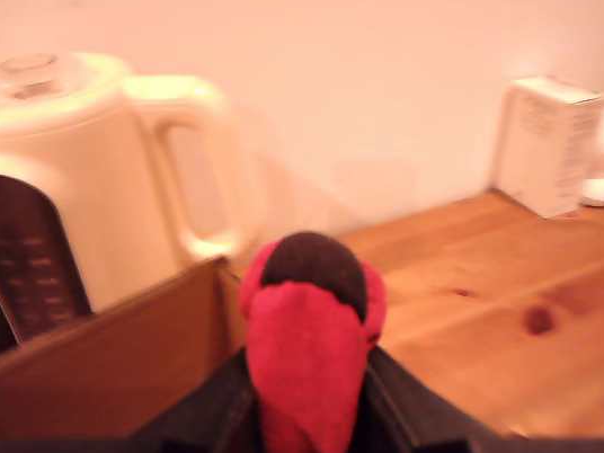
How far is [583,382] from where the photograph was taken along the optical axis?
0.433 meters

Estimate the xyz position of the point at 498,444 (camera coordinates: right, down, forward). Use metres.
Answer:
(0.021, 0.023, 0.055)

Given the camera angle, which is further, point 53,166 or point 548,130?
point 548,130

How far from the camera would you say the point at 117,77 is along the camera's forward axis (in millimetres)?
332

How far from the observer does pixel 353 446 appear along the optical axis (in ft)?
0.338

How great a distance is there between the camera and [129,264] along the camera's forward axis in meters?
0.363

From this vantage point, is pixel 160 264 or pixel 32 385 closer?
pixel 32 385

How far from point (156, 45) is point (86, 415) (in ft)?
0.995

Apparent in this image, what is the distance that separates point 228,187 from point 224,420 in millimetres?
296

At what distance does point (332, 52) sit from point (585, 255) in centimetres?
35.6

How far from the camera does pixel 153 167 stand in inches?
13.98

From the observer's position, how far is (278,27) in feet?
1.552

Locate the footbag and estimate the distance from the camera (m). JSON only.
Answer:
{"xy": [310, 348], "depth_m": 0.084}

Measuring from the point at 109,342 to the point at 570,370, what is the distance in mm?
378

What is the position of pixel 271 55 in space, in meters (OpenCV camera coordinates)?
(-0.030, -0.163, 0.484)

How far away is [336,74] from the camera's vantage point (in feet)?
1.712

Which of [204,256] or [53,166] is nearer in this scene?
[53,166]

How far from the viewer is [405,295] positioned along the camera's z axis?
53.1 centimetres
